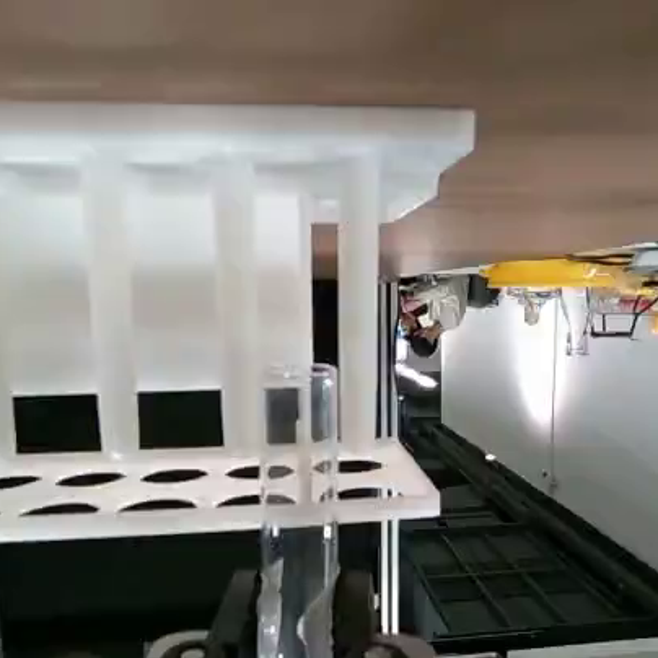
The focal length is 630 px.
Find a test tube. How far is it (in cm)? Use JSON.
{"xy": [300, 398], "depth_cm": 13.5}
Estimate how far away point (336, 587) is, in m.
0.140
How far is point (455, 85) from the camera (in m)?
0.112
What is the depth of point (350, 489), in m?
0.182
